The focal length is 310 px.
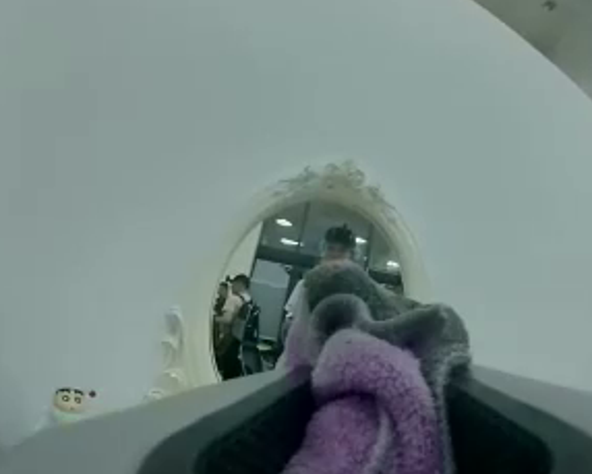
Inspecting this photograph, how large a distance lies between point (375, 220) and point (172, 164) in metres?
0.517

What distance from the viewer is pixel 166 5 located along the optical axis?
0.893 m

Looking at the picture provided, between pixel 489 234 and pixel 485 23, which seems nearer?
pixel 489 234

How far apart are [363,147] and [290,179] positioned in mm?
218

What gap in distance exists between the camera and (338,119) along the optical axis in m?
0.815

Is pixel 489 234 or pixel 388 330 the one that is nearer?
pixel 388 330

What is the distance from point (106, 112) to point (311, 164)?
574mm

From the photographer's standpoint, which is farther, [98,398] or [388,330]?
[98,398]

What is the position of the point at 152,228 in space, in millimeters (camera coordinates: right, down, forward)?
(-329, -17, 707)

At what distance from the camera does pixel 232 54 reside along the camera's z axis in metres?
0.849

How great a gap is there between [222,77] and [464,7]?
1127mm

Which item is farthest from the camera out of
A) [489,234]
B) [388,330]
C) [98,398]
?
[489,234]

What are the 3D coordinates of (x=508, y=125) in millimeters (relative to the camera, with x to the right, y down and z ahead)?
(716, -386, 874)

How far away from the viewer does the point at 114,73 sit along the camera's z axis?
2.648ft

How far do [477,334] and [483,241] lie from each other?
25.4cm

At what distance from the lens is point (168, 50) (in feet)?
2.757

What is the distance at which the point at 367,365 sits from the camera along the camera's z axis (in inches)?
3.65

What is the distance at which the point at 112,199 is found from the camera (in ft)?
2.349

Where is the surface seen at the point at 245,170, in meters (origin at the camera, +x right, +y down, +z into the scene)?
(-0.125, -0.159, 0.757)

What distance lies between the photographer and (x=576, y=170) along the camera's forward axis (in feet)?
2.809

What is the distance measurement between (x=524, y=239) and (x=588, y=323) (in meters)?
0.370

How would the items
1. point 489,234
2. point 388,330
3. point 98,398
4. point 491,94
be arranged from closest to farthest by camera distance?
point 388,330, point 98,398, point 489,234, point 491,94

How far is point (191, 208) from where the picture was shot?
0.726 meters
